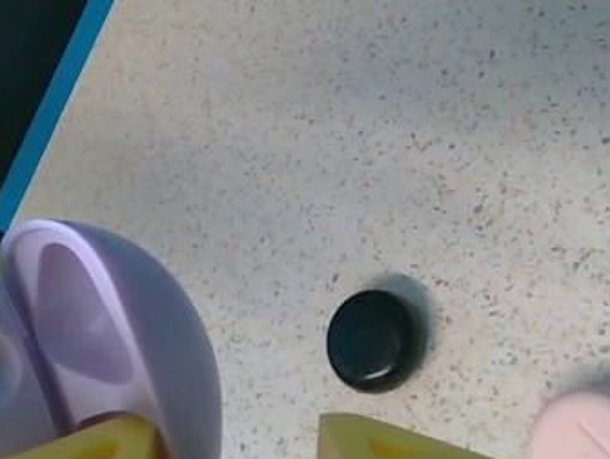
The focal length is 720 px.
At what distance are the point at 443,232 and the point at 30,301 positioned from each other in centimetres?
28.7

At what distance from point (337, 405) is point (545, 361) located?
10.5 cm

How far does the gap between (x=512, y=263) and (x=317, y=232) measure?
117 mm

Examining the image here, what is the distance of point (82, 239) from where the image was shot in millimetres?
82

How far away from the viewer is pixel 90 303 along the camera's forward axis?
86mm

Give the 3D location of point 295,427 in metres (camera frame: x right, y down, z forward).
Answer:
(-0.006, 0.101, 0.375)

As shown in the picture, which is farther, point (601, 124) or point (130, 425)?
point (601, 124)

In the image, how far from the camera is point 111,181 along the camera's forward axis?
56.6cm

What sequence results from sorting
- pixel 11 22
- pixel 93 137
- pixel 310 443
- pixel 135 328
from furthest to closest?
1. pixel 11 22
2. pixel 93 137
3. pixel 310 443
4. pixel 135 328

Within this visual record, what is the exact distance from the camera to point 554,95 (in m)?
0.343

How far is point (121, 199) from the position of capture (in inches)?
21.60

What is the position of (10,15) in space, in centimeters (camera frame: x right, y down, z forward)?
(-29.8, -21.6, 68.2)

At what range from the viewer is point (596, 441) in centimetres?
26.8

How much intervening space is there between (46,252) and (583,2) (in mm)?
329

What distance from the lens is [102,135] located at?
60.0cm

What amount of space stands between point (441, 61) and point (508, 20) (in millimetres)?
40

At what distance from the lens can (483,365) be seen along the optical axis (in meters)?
0.324

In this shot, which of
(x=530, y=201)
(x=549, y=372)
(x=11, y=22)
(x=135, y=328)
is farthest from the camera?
(x=11, y=22)

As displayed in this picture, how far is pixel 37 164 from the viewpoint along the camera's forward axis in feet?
2.248

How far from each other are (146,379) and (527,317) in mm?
263

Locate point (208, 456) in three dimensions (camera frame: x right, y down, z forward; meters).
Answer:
(-0.012, 0.028, 0.091)

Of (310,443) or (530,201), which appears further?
(310,443)

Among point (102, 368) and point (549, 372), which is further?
point (549, 372)
